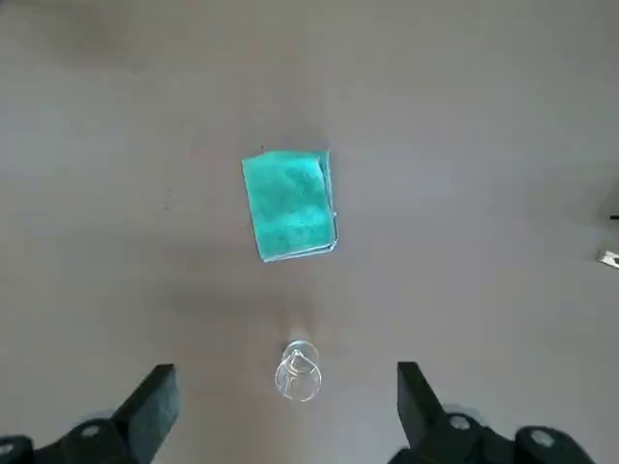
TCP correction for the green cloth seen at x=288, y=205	left: 24 mm; up: 51 mm
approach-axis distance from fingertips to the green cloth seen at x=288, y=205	373 mm
